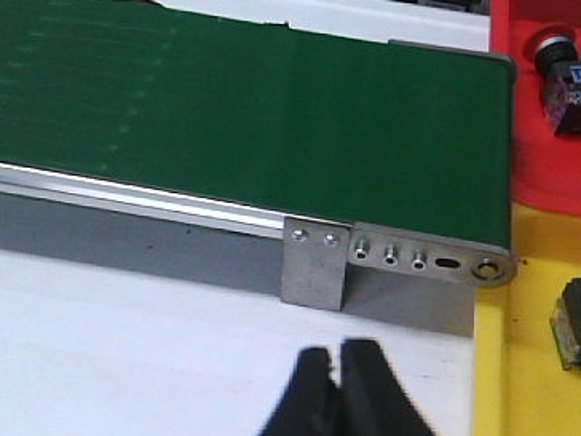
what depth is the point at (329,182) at 39.7 cm.
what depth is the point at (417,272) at 38.3 cm.
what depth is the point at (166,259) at 45.1 cm.
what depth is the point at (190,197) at 38.9 cm.
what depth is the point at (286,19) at 61.0 cm.
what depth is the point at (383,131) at 42.3 cm.
